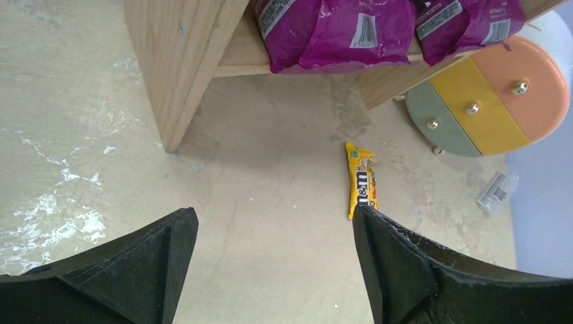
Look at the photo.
Input: camera frame is x forward, y left, z up. where is the packet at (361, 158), in mm?
Output: (515, -125, 12)
